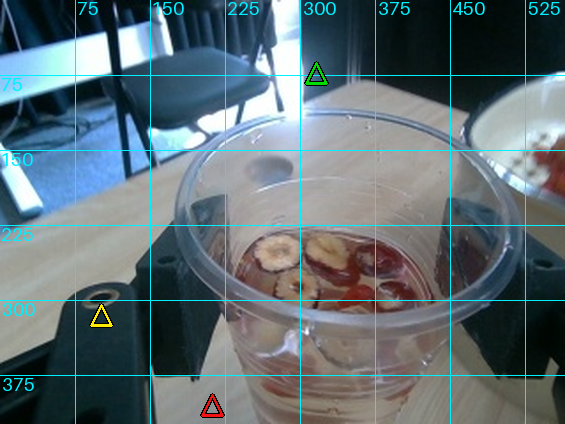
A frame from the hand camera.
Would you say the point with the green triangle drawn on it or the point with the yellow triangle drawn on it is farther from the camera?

the point with the green triangle drawn on it

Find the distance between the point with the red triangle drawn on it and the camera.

around 214 mm

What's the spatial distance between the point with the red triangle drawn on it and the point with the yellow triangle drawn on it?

around 175 mm

